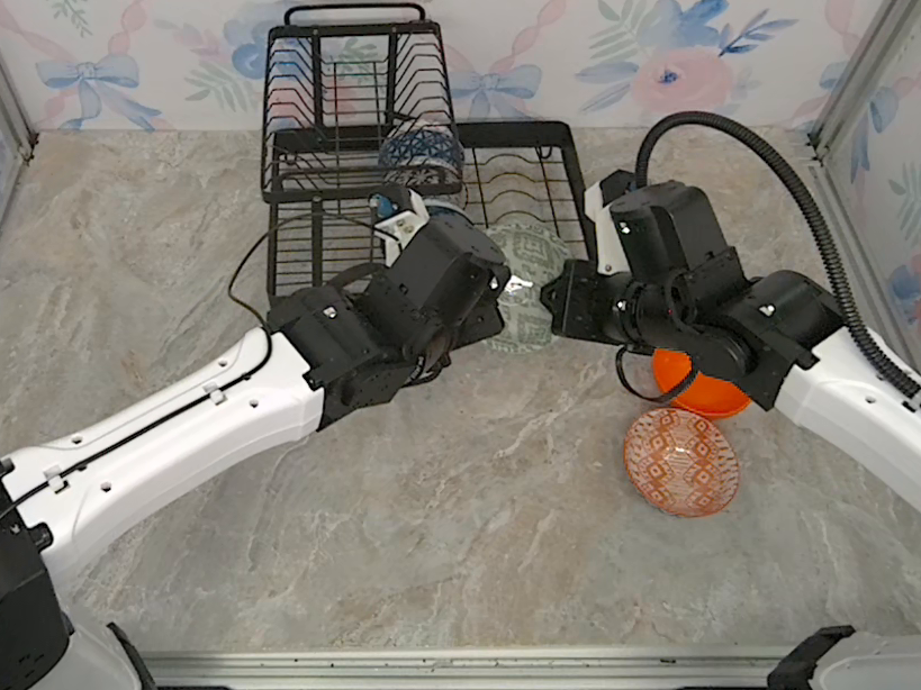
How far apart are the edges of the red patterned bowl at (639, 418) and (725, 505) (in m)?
0.118
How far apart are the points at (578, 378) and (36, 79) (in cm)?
83.6
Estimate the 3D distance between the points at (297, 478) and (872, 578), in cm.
59.3
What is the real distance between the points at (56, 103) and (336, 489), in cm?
70.0
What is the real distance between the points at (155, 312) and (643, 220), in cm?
65.2
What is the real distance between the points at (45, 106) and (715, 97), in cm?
97.1
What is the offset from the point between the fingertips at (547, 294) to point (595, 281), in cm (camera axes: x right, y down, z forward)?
2.0, -2.0, -9.9
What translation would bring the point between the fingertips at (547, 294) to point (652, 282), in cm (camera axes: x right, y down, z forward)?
3.8, -2.5, -19.0
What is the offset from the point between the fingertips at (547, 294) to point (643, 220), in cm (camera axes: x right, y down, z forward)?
2.7, -7.0, -20.4
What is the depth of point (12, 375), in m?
0.984
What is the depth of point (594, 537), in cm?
87.0
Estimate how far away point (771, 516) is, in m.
0.882
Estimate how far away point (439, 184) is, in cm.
84.4
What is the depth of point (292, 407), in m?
0.499
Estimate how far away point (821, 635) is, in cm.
68.8
